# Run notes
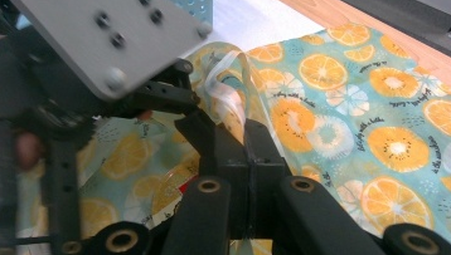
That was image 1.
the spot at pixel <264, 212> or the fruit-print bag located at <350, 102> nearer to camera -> The spot at pixel <264, 212>
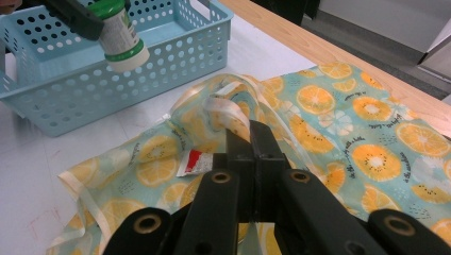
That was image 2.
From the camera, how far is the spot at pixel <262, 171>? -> 81 millimetres
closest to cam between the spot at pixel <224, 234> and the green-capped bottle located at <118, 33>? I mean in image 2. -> The spot at pixel <224, 234>
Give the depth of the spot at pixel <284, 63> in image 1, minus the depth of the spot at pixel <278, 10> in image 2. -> -1098 millimetres
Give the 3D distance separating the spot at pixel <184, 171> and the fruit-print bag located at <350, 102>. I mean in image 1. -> 178 millimetres
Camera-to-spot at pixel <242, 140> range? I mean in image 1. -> 99 millimetres
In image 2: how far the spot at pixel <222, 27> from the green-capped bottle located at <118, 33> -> 153 millimetres
